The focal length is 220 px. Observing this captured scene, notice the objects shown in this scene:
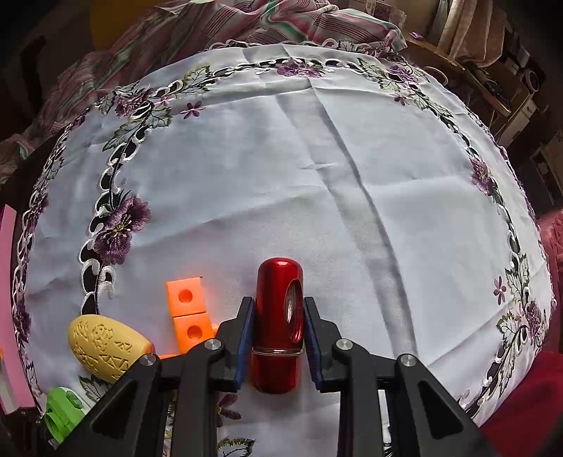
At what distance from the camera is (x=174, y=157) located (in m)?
0.167

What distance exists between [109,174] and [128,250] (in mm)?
100

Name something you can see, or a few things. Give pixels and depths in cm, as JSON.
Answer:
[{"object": "red metal cylinder", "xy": [278, 316], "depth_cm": 10.0}, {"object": "white tablecloth", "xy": [317, 176], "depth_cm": 16.0}]

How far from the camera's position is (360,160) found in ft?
0.546

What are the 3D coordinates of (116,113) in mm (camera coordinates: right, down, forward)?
(-227, -188, 199)

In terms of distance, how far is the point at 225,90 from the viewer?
20.1cm

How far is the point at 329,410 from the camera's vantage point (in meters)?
0.100

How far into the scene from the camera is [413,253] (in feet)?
0.451

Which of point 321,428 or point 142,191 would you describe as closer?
point 321,428

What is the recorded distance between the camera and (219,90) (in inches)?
7.92

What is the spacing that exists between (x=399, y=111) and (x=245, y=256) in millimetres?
253

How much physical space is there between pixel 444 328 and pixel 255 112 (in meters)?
0.254

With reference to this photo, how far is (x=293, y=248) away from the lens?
0.139 meters

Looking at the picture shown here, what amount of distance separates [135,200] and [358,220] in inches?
7.03

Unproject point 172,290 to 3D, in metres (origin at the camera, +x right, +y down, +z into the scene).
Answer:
(-0.057, 0.025, 0.107)

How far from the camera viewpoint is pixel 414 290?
0.418 ft

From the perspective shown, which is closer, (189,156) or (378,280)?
(378,280)
